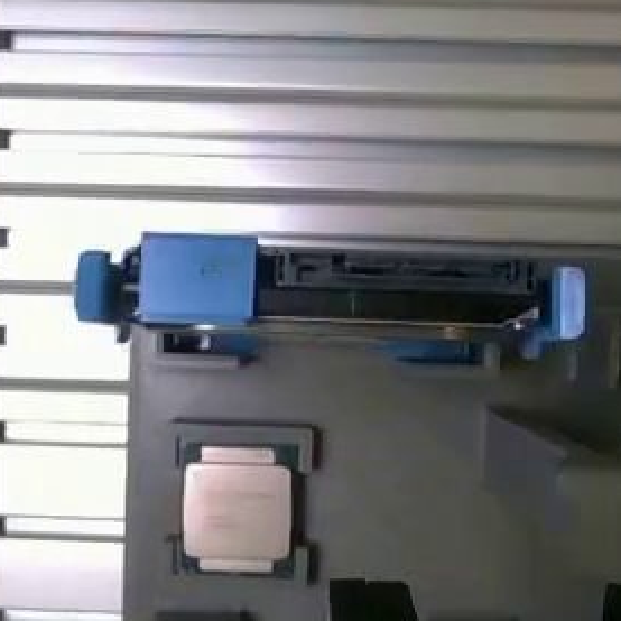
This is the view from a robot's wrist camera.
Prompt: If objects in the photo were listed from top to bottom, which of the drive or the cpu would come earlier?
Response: The drive

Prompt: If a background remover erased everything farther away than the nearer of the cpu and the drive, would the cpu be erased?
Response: Yes

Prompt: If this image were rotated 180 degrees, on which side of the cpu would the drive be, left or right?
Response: Left

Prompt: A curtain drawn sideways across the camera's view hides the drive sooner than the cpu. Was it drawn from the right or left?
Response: Right

